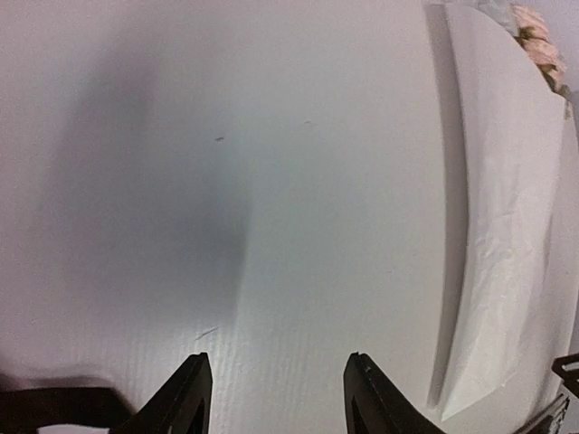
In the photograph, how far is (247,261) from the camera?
0.601 ft

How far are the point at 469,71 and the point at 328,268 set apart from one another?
228 mm

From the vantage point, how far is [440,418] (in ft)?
0.725

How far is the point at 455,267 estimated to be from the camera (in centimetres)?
25.3

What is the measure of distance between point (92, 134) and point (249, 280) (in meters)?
0.129

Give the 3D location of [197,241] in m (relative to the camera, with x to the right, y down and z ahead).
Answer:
(-0.049, 0.018, 0.173)

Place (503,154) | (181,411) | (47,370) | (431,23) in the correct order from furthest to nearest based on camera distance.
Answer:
(431,23) > (503,154) > (47,370) > (181,411)

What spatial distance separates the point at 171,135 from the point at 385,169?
15.6cm

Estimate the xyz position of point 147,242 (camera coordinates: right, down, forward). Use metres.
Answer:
(-0.076, 0.018, 0.162)

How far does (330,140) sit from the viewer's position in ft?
0.689

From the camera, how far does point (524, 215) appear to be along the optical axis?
0.211 metres

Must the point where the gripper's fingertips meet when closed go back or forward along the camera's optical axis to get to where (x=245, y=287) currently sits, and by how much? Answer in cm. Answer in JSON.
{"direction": "forward", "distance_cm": 8.8}

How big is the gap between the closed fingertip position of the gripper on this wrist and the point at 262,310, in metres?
0.092

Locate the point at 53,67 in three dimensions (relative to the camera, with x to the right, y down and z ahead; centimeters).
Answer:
(-14.4, -9.1, 14.3)

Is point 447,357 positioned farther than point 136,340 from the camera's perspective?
Yes

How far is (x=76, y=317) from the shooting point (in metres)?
0.143

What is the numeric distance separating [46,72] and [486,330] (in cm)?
38.4

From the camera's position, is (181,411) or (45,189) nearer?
(181,411)

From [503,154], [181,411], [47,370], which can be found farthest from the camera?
[503,154]

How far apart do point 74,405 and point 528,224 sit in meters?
0.371

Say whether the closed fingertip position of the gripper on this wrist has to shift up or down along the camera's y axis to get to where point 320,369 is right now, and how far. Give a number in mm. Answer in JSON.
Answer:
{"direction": "down", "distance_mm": 59}

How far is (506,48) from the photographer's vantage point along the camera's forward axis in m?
0.211

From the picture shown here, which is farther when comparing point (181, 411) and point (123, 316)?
point (123, 316)

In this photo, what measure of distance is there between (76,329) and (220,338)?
88mm

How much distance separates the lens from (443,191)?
0.252 metres

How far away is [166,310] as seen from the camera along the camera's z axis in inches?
6.43

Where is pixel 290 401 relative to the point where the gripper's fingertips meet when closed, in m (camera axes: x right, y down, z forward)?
(0.006, 0.081, 0.094)
